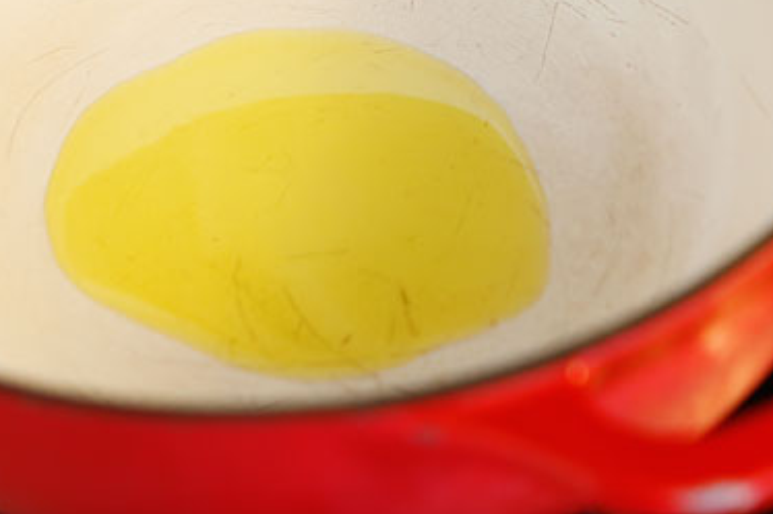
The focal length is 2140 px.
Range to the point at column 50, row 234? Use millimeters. I'd estimate 590 mm.
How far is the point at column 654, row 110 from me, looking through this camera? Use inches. The camera is 23.9 in from the point at column 654, row 110.
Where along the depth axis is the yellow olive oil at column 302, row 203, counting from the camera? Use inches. Roughly 23.4 in.
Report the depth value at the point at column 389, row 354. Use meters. Roughly 0.549 m from the viewpoint.
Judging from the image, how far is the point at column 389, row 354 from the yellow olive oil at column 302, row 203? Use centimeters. roughly 6.3 cm
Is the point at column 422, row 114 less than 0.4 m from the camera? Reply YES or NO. NO
